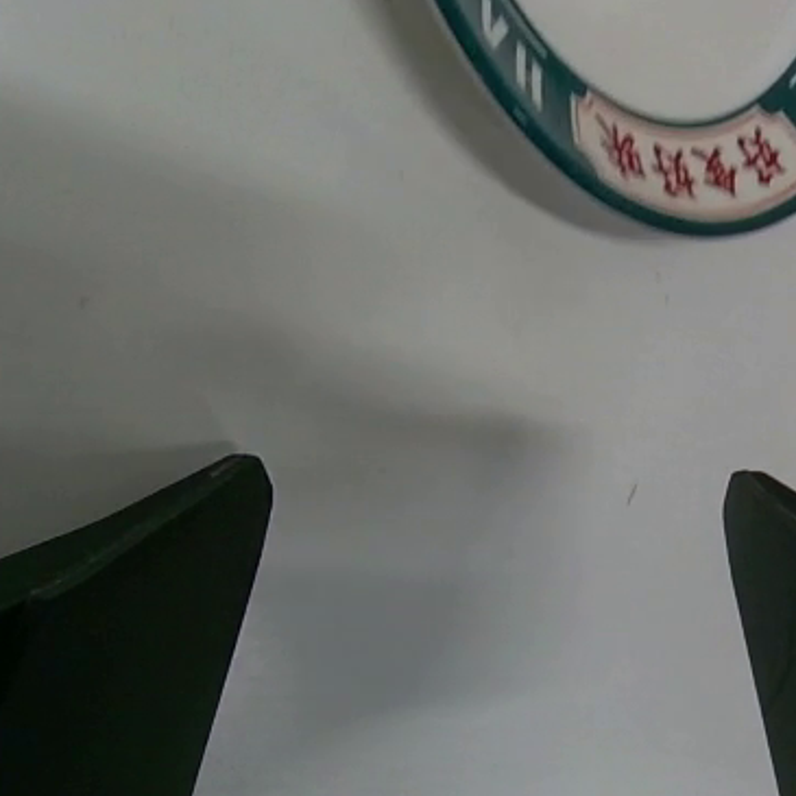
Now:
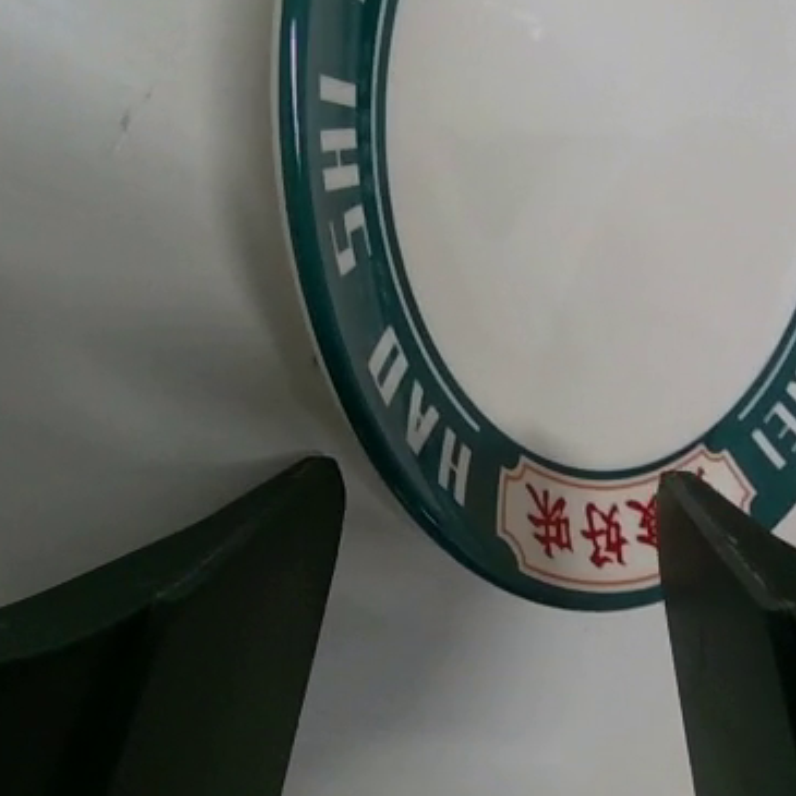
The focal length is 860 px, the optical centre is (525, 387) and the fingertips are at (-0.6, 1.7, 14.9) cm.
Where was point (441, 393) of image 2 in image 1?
[507, 9]
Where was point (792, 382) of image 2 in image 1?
out of view
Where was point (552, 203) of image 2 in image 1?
out of view
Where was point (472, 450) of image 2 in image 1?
[542, 68]
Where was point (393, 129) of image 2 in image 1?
out of view
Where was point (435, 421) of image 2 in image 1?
[506, 31]
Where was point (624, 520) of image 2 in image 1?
[691, 164]
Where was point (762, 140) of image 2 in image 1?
out of view
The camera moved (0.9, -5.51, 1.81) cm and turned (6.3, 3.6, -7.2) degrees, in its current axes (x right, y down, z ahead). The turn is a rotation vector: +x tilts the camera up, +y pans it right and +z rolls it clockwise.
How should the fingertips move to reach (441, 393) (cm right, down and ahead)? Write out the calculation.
In image 1: (507, 9)
Lens distortion: small
Corrected for the turn = (507, 9) rotated by (-6.3, -3.6, 7.2) degrees = (495, 114)
Disparity in y = 114 − 393 = -279 px
Pixels from centre = 114 − 387 = -273 px
Depth = (focal length × move down − pixels from centre × move ahead) / disparity = (860 × (-5.51) − (-273) × 1.81) / (-279) = (-4738.6 − (-494.13)) / (-279) = -4244.47 / (-279) = 15.2 cm
Right of the camera = (x − centre x) × depth / focal length = (441 − 525) × 15.2 / 860 = -1.5 cm
Down from the camera = (y − centre y) × depth / focal length = (393 − 387) × 15.2 / 860 = 0.1 cm
Offset = (right, down, depth) − fingertips = (-1.5, 0.1, 15.2) − (-0.6, 1.7, 14.9) = (-0.9, -1.6, 0.3) cm
Between the fingers? maybe
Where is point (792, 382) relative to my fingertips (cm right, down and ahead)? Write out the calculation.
In image 1: out of view, so can't triangulate
Estimated depth ≈ 23.2 cm
Right of the camera = (x − centre x) × depth / focal length = (792 − 525) × 23.2 / 860 = 7.2 cm
Down from the camera = (y − centre y) × depth / focal length = (382 − 387) × 23.2 / 860 = -0.1 cm
Offset = (right, down, depth) − fingertips = (7.2, -0.1, 23.2) − (-0.6, 1.7, 14.9) = (7.8, -1.8, 8.3) cm
Between the fingers? no
